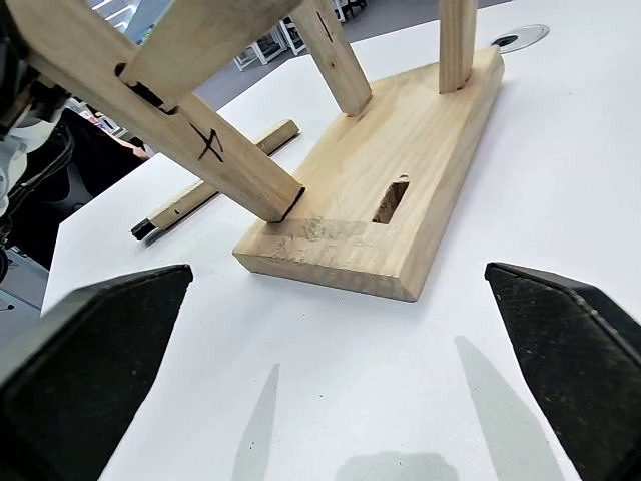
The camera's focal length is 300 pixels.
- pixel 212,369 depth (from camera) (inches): 7.5
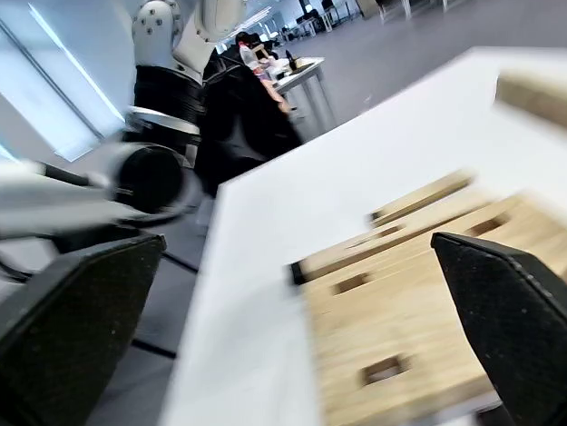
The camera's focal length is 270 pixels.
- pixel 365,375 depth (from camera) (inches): 8.0
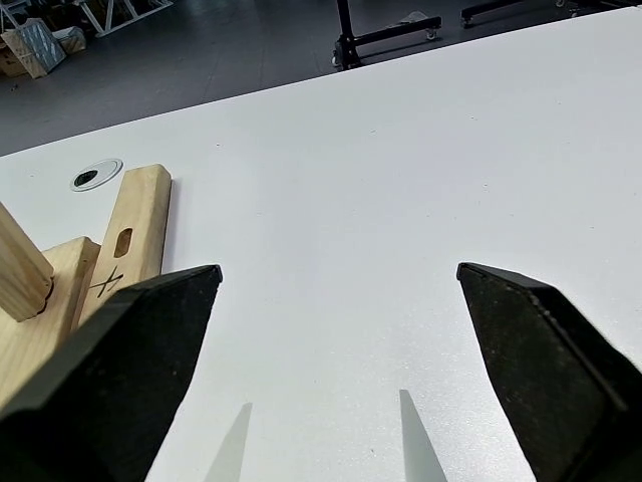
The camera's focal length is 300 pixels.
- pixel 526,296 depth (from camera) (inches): 2.6
